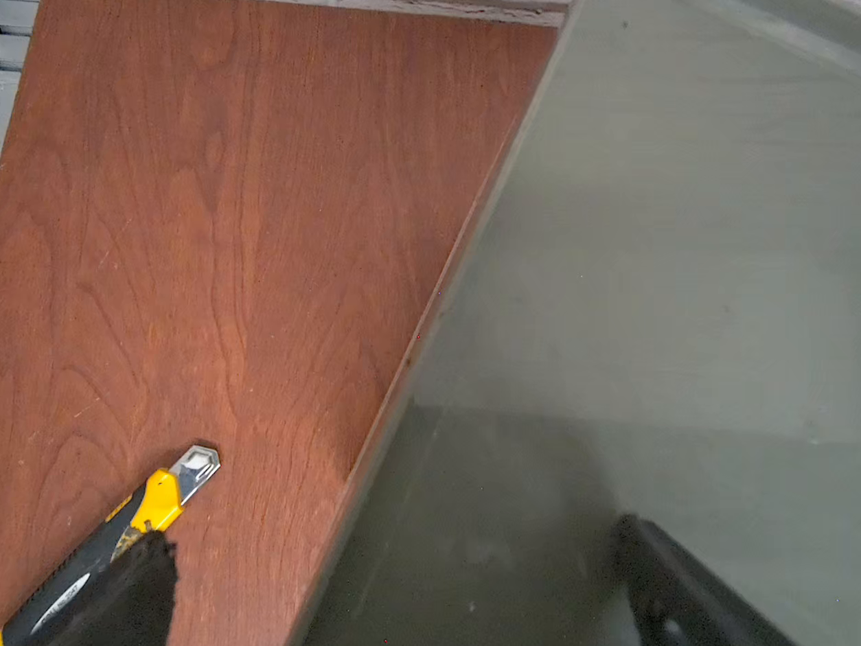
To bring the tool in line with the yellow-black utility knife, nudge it left.
